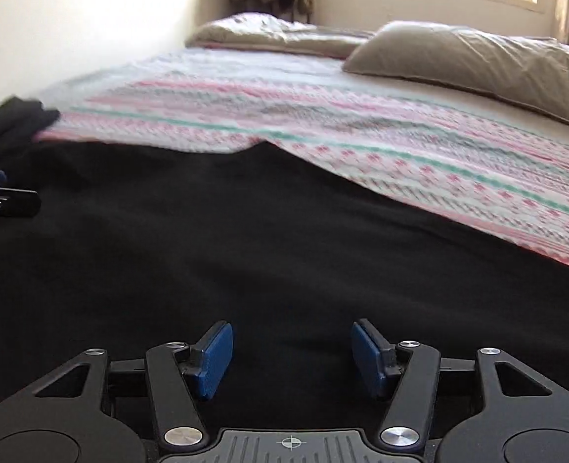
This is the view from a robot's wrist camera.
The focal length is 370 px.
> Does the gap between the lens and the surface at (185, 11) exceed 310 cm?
No.
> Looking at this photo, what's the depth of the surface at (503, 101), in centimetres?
Roughly 68.7 cm.
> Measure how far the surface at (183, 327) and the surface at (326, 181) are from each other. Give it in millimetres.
That's roughly 179 mm.
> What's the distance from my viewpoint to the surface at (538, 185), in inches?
It's 13.4 in away.
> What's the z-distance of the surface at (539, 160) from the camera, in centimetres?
Close to 40.9 cm.
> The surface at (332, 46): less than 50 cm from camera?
No.
